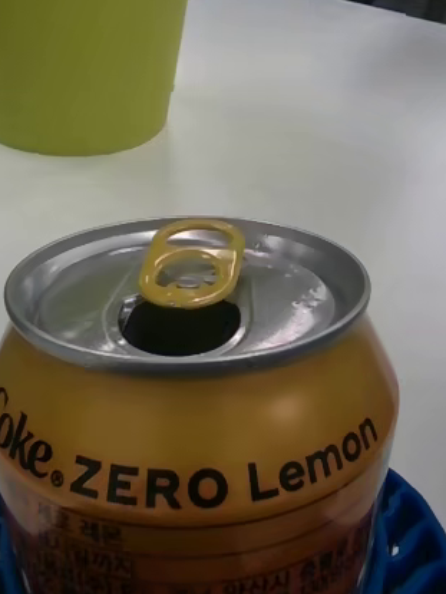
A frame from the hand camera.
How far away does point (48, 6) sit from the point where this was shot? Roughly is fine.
332 mm
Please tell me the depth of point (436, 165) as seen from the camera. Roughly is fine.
474 mm
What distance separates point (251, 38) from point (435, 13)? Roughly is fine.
725 mm
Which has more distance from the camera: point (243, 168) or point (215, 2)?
point (215, 2)
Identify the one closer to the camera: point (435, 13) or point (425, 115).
point (425, 115)
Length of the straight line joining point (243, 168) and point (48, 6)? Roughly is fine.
174 mm
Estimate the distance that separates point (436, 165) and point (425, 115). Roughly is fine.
102 mm
